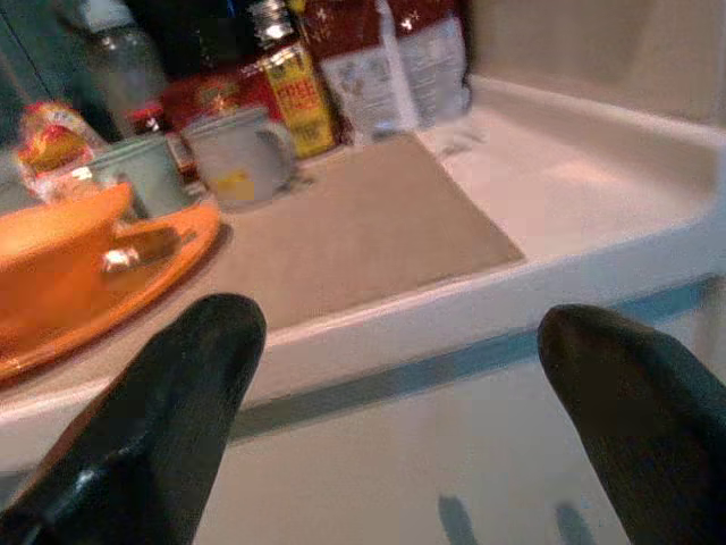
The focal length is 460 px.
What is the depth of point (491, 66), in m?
0.517
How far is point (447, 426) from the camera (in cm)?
29.5
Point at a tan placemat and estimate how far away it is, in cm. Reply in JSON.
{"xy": [383, 227], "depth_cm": 32.0}
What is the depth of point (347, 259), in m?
0.294
